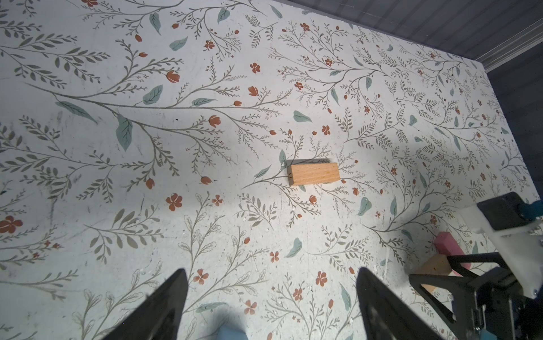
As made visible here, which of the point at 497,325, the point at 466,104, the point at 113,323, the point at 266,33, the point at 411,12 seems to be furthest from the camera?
the point at 466,104

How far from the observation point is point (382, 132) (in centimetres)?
35.0

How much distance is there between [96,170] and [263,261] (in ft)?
0.651

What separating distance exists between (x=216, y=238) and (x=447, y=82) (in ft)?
2.059

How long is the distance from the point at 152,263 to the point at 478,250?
53.2 centimetres

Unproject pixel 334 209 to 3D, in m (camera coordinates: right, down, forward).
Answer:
(0.091, 0.054, 0.276)

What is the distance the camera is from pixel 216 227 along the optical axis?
0.218 meters

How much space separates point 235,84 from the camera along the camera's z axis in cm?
27.5

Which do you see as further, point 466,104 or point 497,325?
point 466,104

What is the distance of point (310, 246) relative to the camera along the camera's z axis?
9.83 inches

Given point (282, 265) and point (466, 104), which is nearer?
point (282, 265)

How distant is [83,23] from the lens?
22.7 cm

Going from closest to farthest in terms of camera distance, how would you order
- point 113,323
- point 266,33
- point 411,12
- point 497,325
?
point 113,323, point 497,325, point 266,33, point 411,12

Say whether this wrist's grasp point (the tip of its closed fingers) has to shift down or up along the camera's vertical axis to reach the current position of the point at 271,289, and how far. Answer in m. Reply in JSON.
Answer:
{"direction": "down", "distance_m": 0.077}

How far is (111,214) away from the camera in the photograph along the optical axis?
190 mm

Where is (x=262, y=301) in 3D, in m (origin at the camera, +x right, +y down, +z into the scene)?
(-0.011, 0.138, 0.214)

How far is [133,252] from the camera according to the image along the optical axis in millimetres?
188

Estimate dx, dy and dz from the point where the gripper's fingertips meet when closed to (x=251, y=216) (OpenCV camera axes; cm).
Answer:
(-2.4, 0.2, 14.1)

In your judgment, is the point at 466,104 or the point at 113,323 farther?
the point at 466,104

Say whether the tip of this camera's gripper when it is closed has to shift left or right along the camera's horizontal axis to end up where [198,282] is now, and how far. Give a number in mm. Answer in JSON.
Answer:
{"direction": "left", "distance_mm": 75}

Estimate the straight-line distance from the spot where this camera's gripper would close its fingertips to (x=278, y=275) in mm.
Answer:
149

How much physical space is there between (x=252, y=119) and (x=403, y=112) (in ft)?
1.050

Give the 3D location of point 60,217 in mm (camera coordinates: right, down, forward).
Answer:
(-196, 41, 177)

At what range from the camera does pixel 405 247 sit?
29.9 cm

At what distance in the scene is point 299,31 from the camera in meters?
0.346

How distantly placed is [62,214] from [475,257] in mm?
506

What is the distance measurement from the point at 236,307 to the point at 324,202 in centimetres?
16.2
